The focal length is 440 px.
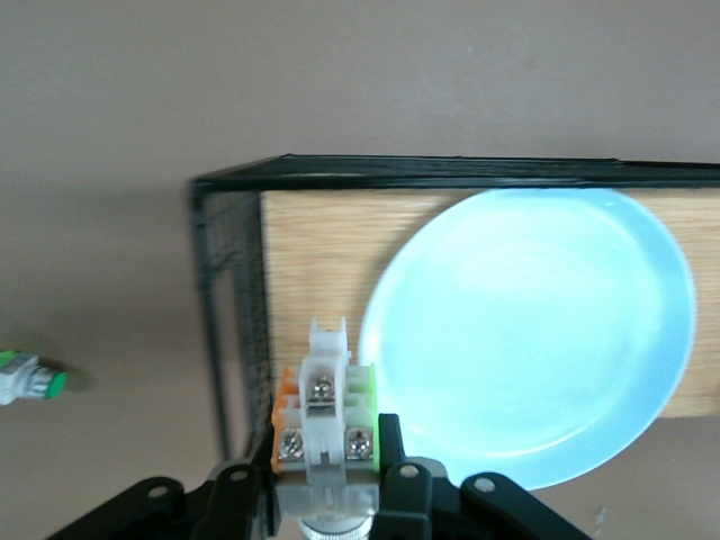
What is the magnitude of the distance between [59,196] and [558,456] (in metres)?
0.429

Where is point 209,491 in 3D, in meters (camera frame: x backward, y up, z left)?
(-0.116, -0.058, 0.041)

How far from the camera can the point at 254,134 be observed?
1.178ft

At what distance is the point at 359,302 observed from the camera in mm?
238

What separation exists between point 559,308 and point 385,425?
0.480 feet

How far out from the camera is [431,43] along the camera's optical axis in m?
0.347

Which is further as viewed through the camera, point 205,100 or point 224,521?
point 205,100

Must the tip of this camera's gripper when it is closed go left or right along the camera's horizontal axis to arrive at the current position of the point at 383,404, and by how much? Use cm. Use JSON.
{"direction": "right", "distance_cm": 2.2}

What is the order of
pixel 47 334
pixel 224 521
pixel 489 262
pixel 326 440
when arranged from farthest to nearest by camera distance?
pixel 47 334 > pixel 489 262 > pixel 326 440 > pixel 224 521

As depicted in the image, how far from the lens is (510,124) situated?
0.371 m

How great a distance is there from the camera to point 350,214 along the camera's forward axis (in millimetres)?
222

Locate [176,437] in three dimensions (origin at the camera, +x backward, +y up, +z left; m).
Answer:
(-0.442, -0.165, 0.191)

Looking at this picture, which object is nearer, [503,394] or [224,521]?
[224,521]

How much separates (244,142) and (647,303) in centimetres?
31.1

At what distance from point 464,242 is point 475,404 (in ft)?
0.335

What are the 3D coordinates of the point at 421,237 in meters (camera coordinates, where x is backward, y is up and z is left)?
(-0.222, 0.019, -0.029)

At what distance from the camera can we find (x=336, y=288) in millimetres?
235

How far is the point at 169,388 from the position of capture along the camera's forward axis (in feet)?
1.393

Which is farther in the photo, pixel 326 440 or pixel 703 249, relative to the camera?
pixel 703 249

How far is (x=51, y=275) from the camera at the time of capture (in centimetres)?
38.2

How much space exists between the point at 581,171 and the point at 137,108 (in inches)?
12.92

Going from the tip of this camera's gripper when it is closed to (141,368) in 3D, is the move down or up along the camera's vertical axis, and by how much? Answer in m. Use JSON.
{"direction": "down", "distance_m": 0.028}

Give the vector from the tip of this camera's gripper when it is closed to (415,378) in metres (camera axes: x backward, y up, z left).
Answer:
(-0.089, 0.002, -0.041)

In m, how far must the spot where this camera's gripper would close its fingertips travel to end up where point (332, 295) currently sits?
0.088

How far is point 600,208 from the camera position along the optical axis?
22.4 centimetres

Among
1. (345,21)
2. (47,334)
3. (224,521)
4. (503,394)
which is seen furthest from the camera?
(47,334)

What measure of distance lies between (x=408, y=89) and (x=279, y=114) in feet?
0.354
